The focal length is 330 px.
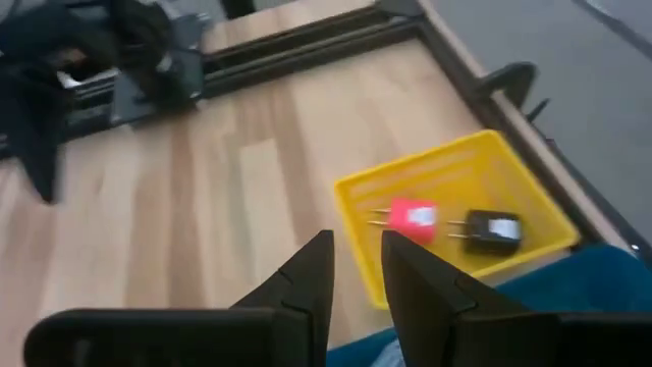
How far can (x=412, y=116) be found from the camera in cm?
38.5

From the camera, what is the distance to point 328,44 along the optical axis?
45.8cm

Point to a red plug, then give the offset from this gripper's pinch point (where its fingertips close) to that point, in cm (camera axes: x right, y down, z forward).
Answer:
[414,216], offset (6.3, 0.7, 17.2)

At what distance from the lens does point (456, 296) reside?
64mm

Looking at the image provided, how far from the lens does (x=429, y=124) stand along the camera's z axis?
0.374 metres

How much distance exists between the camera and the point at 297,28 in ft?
1.585

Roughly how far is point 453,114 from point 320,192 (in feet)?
0.581

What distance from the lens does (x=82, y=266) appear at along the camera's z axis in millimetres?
345

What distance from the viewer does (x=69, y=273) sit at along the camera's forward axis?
34.3cm

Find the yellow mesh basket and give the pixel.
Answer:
(418,161)

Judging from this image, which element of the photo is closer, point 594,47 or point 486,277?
point 486,277

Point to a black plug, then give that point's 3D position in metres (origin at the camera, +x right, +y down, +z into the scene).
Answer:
[492, 229], at (0.133, 0.035, 0.266)

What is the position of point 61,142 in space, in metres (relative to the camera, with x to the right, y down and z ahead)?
(-0.181, -0.030, 0.224)

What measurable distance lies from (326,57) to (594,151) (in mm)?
1365

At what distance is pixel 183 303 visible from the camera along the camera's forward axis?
0.307 meters

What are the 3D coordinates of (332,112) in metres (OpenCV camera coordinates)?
(0.007, -0.091, 0.407)

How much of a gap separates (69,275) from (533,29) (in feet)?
7.060

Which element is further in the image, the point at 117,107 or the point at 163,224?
the point at 117,107

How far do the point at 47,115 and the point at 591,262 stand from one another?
381mm

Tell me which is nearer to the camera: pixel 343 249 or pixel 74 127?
pixel 343 249
